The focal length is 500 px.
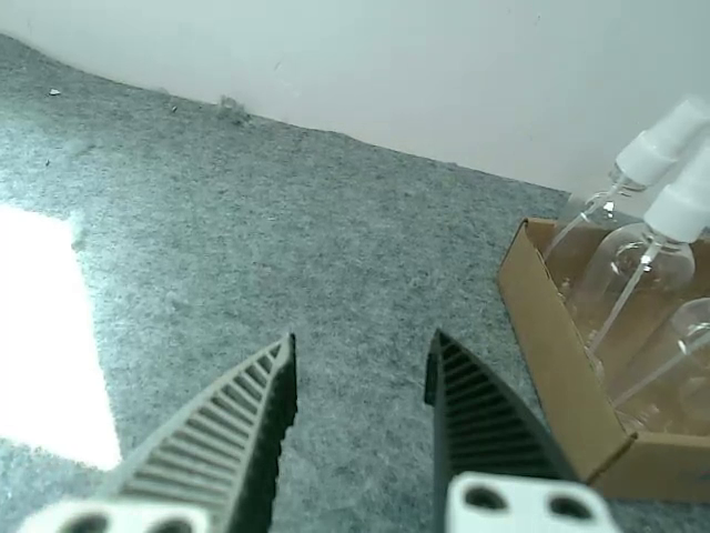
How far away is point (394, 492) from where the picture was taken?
22.4 centimetres

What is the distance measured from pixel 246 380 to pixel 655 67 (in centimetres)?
42.6

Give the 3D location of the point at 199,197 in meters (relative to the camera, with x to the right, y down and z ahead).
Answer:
(-0.116, -0.055, 0.375)

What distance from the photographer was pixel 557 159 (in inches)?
18.08

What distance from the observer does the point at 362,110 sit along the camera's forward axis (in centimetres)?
46.8

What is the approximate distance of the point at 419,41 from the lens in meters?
0.418

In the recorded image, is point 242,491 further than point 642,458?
No

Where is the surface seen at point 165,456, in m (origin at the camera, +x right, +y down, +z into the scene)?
(-0.031, 0.031, 0.084)

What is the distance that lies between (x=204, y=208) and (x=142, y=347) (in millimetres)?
133

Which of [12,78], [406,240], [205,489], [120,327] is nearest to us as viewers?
[205,489]

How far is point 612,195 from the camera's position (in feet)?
0.849

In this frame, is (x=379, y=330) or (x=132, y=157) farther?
(x=132, y=157)

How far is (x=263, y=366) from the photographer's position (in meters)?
0.113

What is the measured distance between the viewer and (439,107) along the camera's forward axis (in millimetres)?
451

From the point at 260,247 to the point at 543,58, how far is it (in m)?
0.275

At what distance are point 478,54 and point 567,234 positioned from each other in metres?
0.202

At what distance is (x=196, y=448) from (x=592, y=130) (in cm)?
44.7

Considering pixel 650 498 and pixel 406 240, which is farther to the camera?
pixel 406 240

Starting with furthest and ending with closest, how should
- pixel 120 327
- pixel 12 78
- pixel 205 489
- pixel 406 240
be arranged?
pixel 12 78
pixel 406 240
pixel 120 327
pixel 205 489

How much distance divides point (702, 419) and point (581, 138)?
0.297 meters

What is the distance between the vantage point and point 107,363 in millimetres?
253

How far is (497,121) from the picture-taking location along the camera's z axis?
1.471 feet

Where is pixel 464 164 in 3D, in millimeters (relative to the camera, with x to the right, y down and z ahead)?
(106, -101, 480)
